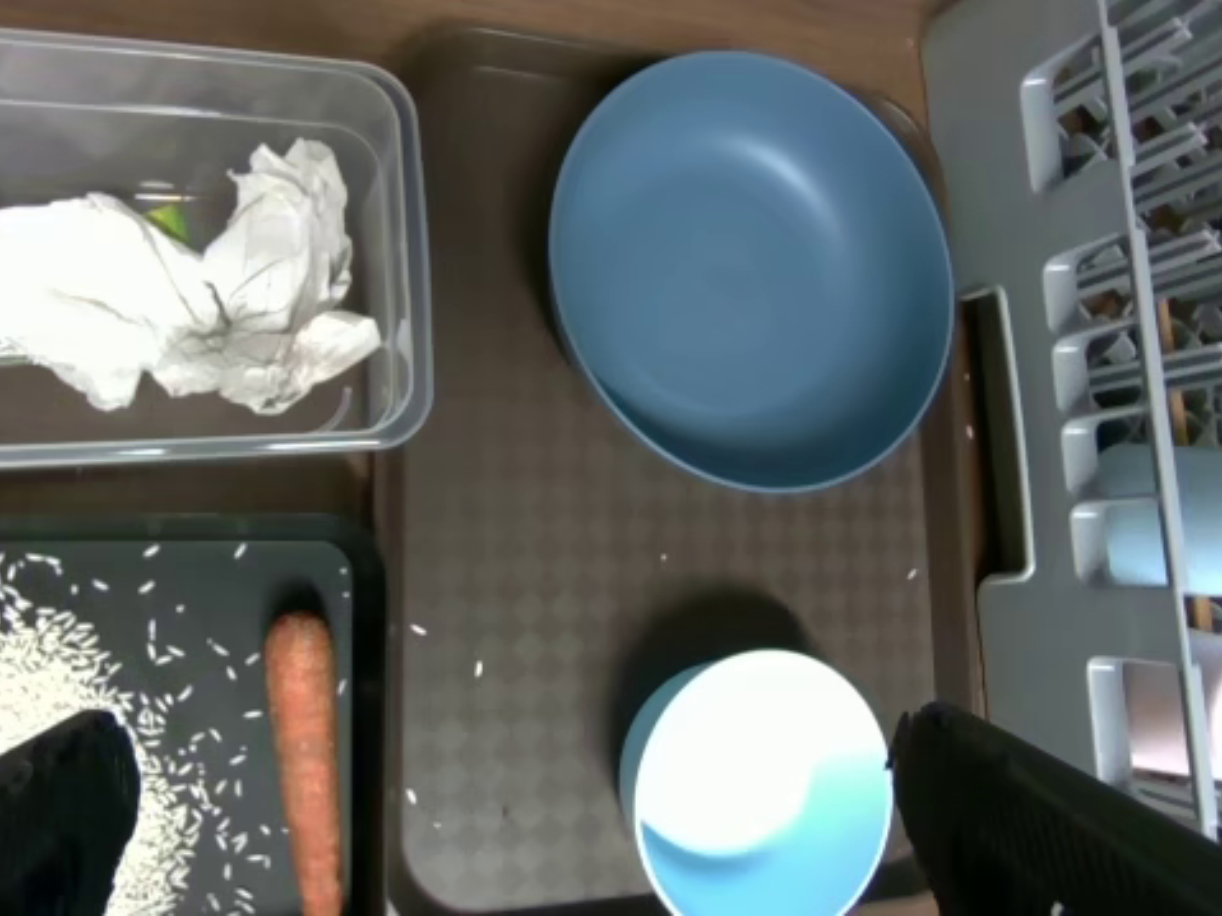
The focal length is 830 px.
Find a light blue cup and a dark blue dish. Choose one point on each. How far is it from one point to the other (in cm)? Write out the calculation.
Light blue cup: at (753, 751), depth ≈ 39.1 cm
Dark blue dish: at (753, 302), depth ≈ 42.1 cm
Offset in the image plane ≈ 21.8 cm
Depth offset = 42.1 − 39.1 = 3.0 cm
Total distance = √(offset in the image plane² + depth offset²) = √(21.8² + 3.0²) = 22.0 cm
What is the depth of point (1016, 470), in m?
0.414
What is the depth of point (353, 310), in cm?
33.8
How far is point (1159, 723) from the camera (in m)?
0.360
